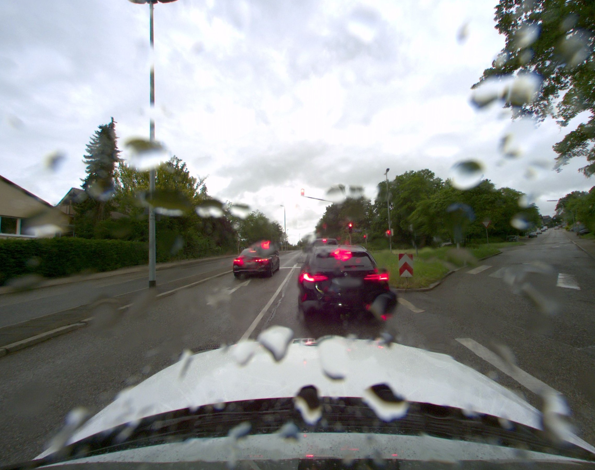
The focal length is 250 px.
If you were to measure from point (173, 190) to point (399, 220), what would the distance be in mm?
39153

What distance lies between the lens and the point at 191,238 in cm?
3275

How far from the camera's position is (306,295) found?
4.73 m

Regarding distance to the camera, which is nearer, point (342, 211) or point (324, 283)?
point (324, 283)

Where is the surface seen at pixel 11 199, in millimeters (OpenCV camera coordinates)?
(-21661, -2650, 20618)

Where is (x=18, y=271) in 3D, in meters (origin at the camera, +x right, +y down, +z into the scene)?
(-13.64, 1.77, 13.19)

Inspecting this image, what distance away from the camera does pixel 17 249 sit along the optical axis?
13.2 meters

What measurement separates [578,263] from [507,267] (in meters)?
3.90

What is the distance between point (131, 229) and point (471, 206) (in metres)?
28.2

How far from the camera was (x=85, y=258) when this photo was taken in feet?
55.9

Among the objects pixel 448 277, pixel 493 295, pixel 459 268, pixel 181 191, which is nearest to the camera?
pixel 493 295

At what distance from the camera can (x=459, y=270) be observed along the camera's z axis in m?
11.6

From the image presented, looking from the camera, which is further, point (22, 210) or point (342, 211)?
point (342, 211)

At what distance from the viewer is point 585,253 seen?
16.1m

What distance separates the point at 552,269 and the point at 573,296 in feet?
20.1

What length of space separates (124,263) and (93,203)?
11449 millimetres

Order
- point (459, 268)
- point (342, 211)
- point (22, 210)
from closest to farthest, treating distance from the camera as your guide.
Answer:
point (459, 268) < point (22, 210) < point (342, 211)

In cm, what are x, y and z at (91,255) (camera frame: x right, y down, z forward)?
(-1351, 135, 1754)

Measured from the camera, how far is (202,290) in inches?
363

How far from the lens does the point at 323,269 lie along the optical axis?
194 inches

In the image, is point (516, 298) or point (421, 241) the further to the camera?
point (421, 241)

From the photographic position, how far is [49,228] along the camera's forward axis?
2263 cm

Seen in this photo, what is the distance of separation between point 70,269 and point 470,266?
22.7m
